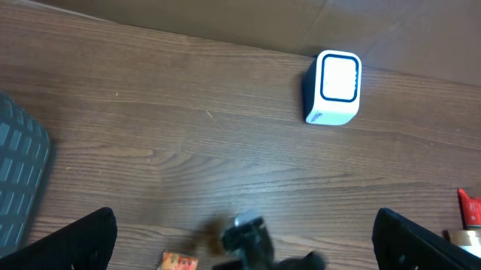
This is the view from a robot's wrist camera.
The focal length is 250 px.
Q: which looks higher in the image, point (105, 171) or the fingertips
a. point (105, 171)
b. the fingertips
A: a
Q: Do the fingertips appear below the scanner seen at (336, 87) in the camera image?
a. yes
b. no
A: a
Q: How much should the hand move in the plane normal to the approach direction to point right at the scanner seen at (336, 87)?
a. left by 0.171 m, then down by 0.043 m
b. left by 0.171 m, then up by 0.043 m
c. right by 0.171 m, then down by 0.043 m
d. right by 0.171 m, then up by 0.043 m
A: c
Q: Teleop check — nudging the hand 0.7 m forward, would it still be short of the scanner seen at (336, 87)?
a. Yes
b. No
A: b
